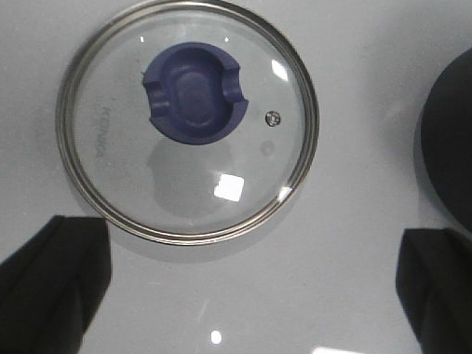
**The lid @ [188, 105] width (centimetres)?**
~17.4 cm

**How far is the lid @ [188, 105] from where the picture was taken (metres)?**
~0.266 m

